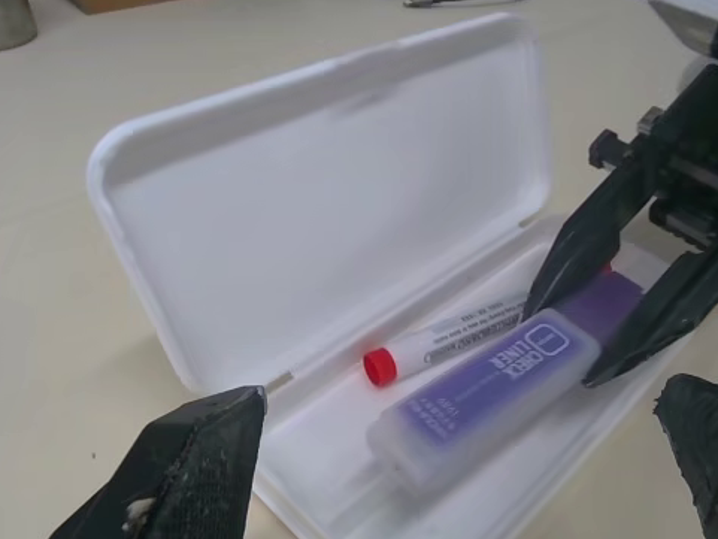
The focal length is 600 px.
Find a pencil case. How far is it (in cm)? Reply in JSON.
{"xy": [317, 217], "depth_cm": 20.4}
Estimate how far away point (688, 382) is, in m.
0.097
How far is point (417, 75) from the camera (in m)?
0.217
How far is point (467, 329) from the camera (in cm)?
24.1
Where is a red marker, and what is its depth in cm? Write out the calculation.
Position in the image: (450, 339)
Edges: (439, 322), (453, 355)
Span in pixels = sqrt((453 - 439)**2 + (355 - 322)**2) = 36 px
Actual span ~ 1.4 cm
Distance from the camera = focal length * actual span / span in pixels = 600 * 1.4 / 36 = 23.3 cm
